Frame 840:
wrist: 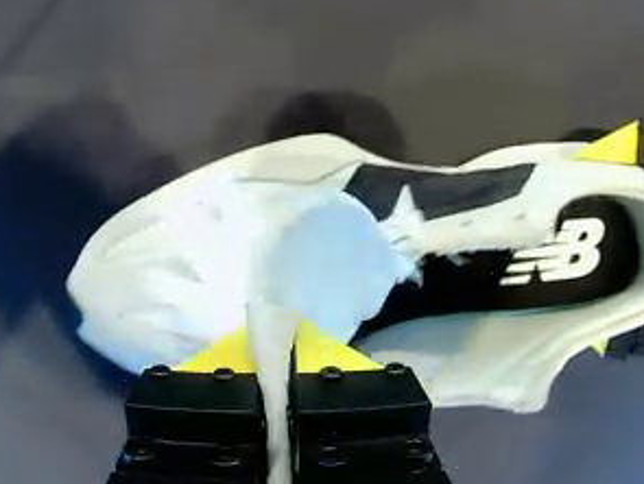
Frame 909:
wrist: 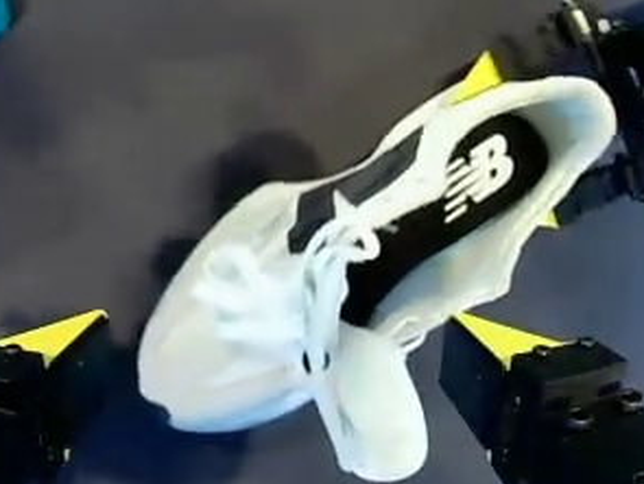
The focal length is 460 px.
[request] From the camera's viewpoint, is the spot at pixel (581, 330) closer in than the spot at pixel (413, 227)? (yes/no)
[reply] no
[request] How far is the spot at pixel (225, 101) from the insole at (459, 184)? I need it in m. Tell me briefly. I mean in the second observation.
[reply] It comes to 0.151 meters.
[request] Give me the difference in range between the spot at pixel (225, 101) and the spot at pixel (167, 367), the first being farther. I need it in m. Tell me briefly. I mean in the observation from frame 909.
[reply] Roughly 0.045 meters farther from the camera.
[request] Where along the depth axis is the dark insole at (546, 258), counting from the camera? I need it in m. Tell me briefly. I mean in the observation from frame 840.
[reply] Estimated at 0.206 meters.
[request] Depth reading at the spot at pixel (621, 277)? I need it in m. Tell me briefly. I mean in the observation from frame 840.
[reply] Roughly 0.201 meters.
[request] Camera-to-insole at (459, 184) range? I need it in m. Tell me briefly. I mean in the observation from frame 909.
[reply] Roughly 0.266 meters.
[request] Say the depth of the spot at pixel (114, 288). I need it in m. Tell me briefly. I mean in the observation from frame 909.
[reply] It's 0.267 meters away.
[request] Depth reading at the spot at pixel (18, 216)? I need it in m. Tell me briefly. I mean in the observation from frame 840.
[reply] Approximately 0.222 meters.
